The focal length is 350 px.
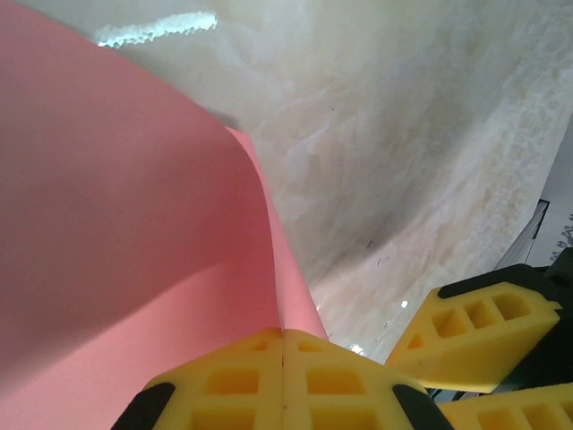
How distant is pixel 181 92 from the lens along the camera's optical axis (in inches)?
3.21

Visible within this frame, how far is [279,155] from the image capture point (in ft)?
0.37

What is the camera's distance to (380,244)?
0.19 meters

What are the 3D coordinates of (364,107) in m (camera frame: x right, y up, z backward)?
(0.032, 0.042, -0.134)

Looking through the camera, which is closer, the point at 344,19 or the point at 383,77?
the point at 344,19

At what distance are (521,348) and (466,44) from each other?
0.14m

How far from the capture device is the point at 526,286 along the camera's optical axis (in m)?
0.12

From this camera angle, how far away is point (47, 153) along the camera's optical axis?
7.1 centimetres

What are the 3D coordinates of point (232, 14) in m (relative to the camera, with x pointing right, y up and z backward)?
(-0.012, 0.048, -0.083)

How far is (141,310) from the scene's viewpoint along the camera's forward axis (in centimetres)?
9.9

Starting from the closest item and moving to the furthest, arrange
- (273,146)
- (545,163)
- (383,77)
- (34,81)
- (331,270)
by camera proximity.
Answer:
1. (34,81)
2. (273,146)
3. (383,77)
4. (331,270)
5. (545,163)

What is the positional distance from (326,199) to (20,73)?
10.2 cm

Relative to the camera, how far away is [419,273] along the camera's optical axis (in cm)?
25.5

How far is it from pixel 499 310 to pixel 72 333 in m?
0.13

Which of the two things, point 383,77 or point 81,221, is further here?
point 383,77

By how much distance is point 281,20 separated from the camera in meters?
0.09

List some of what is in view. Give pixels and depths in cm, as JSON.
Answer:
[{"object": "paper", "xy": [134, 224], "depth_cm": 8.7}]

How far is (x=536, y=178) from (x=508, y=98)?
0.877 ft
